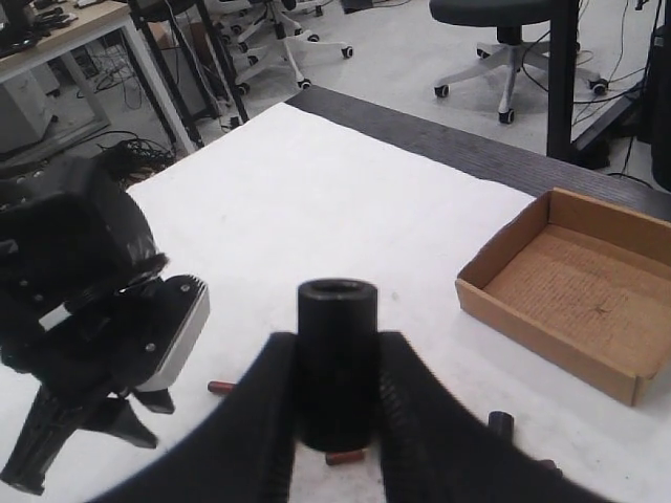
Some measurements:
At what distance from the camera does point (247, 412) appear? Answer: The camera is 8.2cm from point (247, 412).
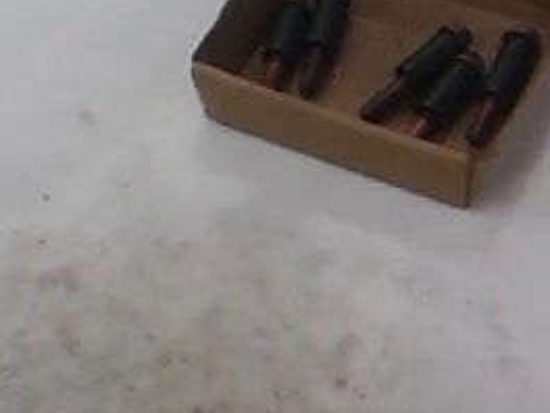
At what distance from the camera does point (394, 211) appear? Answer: The camera is 49.8cm from point (394, 211).
